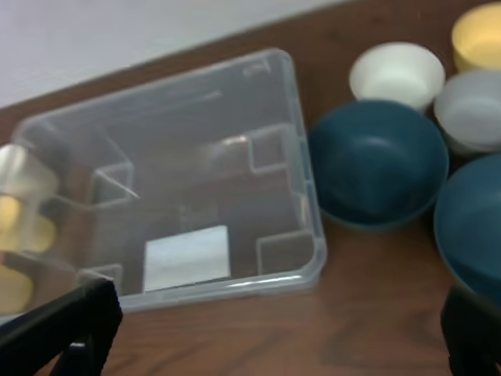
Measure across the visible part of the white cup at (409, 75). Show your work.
True span ≈ 12.3 cm
Edges: (353, 65), (444, 82)
Span in pixels = √((444 - 353)² + (82 - 65)²) = 93 px
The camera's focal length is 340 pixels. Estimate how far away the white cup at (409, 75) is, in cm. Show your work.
Distance = focal length × true span / span in pixels = 340 × 12.3 / 93 = 45.0 cm
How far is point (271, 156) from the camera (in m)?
0.495
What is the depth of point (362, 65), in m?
0.488
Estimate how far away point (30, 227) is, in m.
0.444
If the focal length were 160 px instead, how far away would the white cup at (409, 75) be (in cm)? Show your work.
Distance = focal length × true span / span in pixels = 160 × 12.3 / 93 = 21.2 cm
